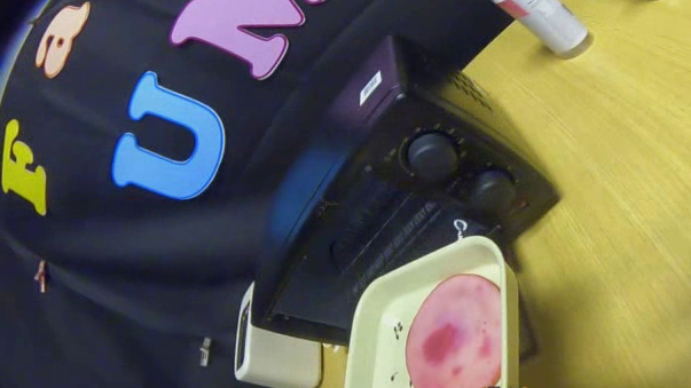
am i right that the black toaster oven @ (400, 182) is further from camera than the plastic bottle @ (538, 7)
No
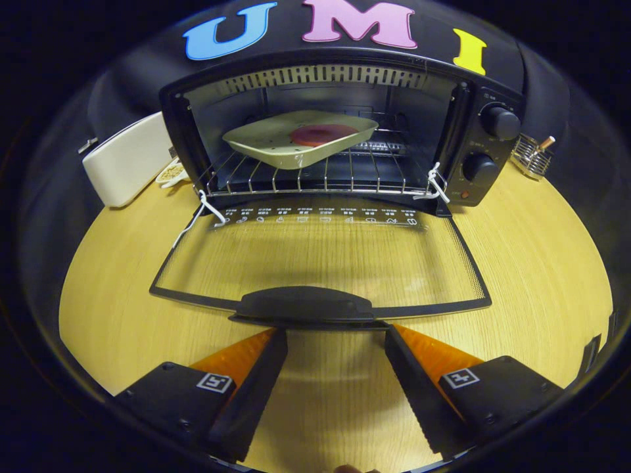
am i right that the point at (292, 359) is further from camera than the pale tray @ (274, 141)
No
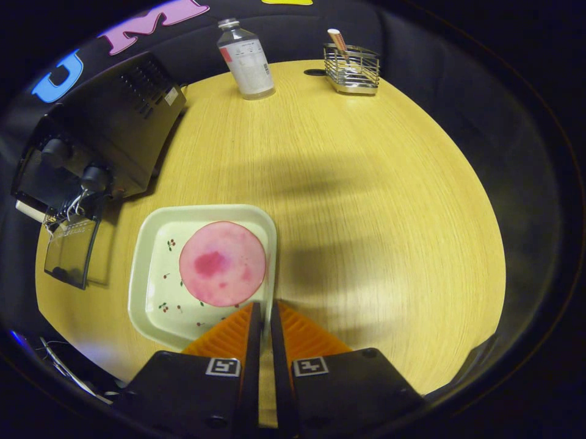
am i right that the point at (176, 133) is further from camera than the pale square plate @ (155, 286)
Yes
